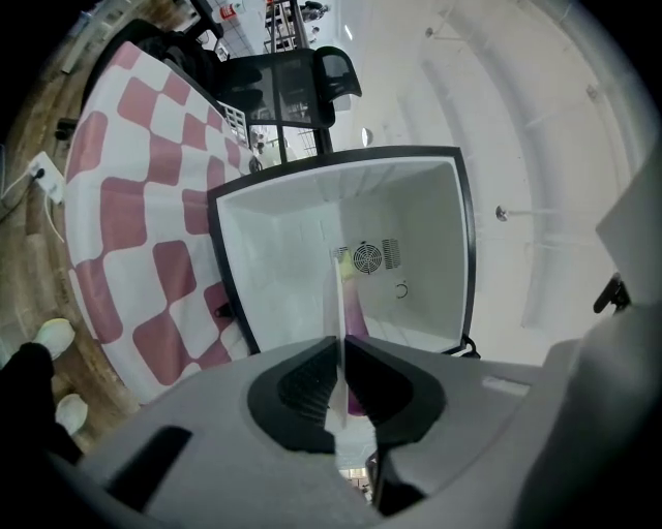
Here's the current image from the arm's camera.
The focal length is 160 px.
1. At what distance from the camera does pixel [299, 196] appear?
approx. 32.5 cm
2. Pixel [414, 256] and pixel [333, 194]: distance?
approx. 27.6 cm
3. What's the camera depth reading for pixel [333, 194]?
approx. 35.7 cm
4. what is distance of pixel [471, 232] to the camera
approx. 23.3 cm
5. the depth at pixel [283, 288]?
approx. 44.9 cm
